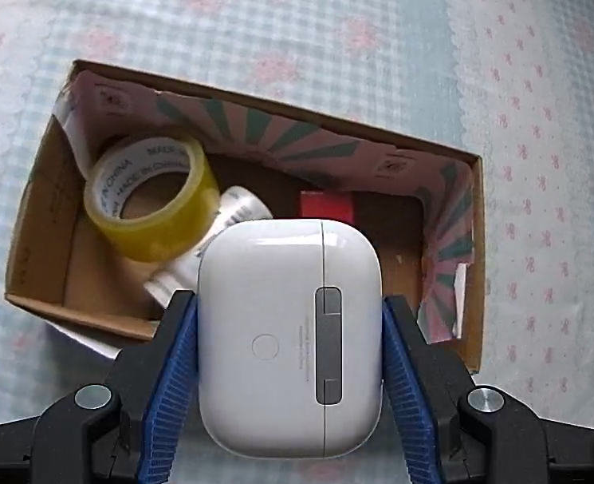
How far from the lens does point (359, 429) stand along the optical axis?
0.104m

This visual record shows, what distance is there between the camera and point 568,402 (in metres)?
0.437

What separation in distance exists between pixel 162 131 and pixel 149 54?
115mm

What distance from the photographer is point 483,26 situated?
0.521m

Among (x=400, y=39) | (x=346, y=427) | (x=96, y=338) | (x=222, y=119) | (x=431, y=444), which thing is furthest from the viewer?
(x=400, y=39)

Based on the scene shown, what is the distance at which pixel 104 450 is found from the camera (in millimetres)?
75

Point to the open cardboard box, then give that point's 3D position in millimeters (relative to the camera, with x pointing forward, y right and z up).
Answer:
[459,204], at (376, 129, 28)

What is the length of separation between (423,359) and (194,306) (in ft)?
0.178

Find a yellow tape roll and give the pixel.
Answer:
(152, 200)

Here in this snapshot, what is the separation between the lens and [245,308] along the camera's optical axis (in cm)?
10.8

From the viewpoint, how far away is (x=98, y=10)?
1.370ft

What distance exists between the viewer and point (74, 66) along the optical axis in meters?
0.300

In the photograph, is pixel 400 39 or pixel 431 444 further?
pixel 400 39

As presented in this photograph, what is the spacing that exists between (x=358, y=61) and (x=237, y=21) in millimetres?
127

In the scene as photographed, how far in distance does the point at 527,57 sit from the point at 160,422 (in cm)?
59.8

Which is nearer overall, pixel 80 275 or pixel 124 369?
pixel 124 369

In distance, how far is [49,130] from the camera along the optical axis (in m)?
0.288

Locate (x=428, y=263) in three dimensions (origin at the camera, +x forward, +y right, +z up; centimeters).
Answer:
(41.0, 11.2, -1.9)

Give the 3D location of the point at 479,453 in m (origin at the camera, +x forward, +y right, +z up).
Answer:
(0.074, 0.031, -0.037)
